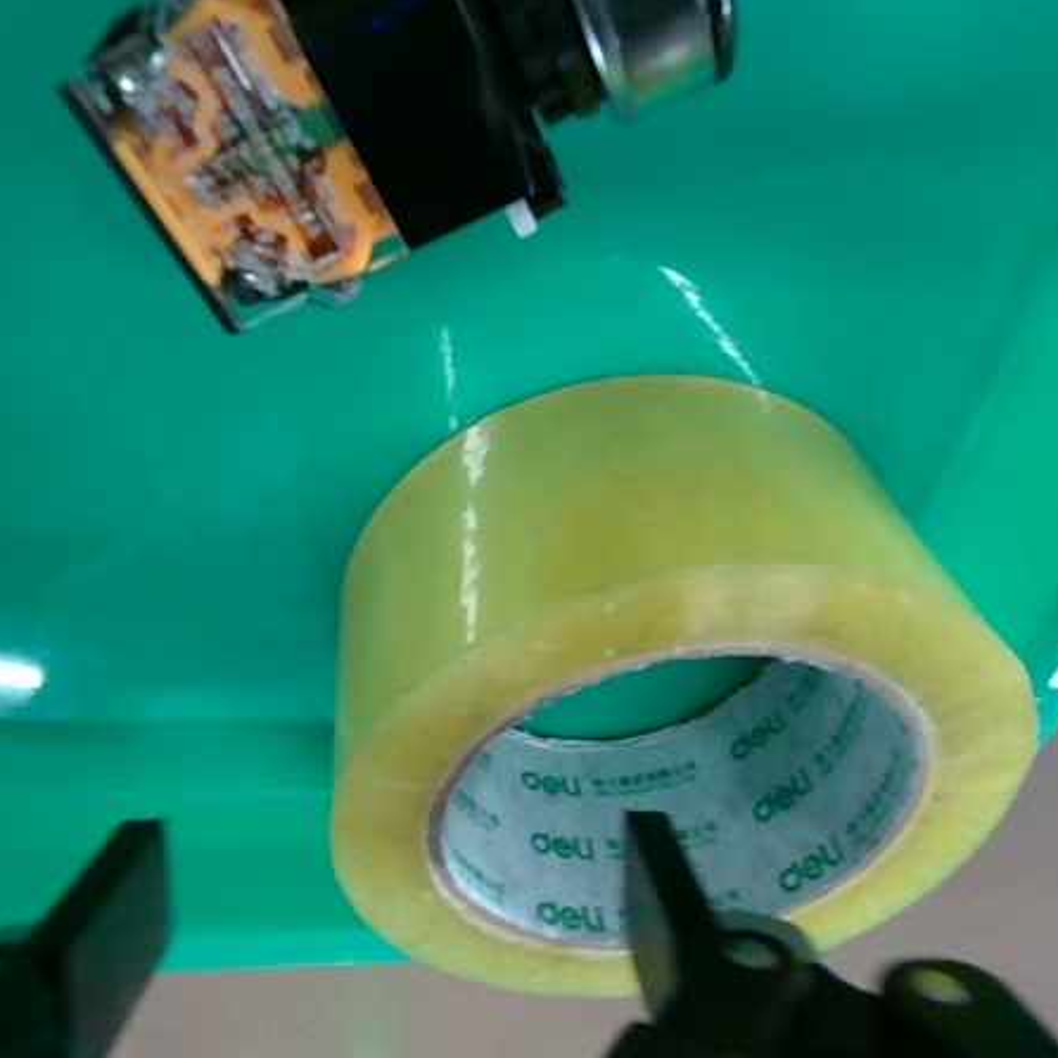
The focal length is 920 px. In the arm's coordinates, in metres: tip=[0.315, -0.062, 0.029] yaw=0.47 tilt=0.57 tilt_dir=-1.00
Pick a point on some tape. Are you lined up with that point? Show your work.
Tape: at (672, 542)
Spot straight below the gripper: (398, 846)
Offset right in the picture ≈ 0.041 m
Offset up in the picture ≈ 0.070 m
Picture right, in the arm's axes = (cos(yaw), sin(yaw)) = (cos(0.47), sin(0.47)) = (0.892, 0.453)
Picture up, in the arm's axes = (-sin(yaw), cos(yaw)) = (-0.453, 0.892)
Move = offset right × picture right + offset up × picture up = 0.041 × (0.892, 0.453) + 0.070 × (-0.453, 0.892) = (0.005, 0.081) m
Target = tip + move = (0.315, -0.062) + (0.005, 0.081) = (0.320, 0.019) m
Distance to move = √(0.005² + 0.081²) = 0.081 m
Lined up (within 0.02 m)? 0.081 ≥ 0.02, so no
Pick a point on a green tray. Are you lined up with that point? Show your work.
Green tray: at (24, 525)
Spot straight below the gripper: (398, 846)
Offset right in the picture ≈ -0.059 m
Offset up in the picture ≈ 0.052 m
Picture right, in the arm's axes = (cos(yaw), sin(yaw)) = (cos(0.47), sin(0.47)) = (0.892, 0.453)
Picture up, in the arm's axes = (-sin(yaw), cos(yaw)) = (-0.453, 0.892)
Move = offset right × picture right + offset up × picture up = -0.059 × (0.892, 0.453) + 0.052 × (-0.453, 0.892) = (-0.076, 0.020) m
Target = tip + move = (0.315, -0.062) + (-0.076, 0.020) = (0.239, -0.042) m
Distance to move = √((-0.076)² + 0.020²) = 0.079 m
Lined up (within 0.02 m)? 0.079 ≥ 0.02, so no
